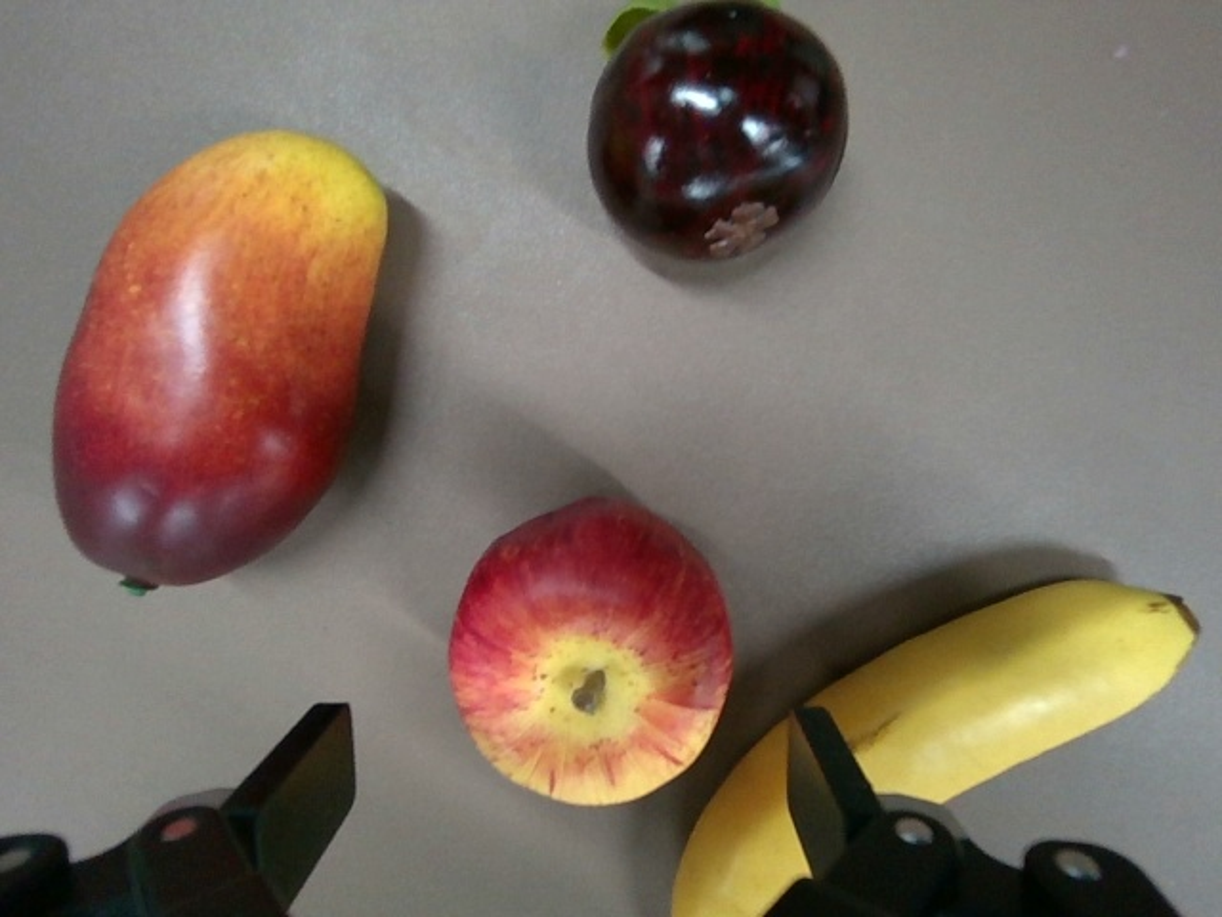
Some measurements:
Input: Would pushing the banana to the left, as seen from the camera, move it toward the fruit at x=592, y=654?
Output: yes
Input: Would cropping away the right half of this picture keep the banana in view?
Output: no
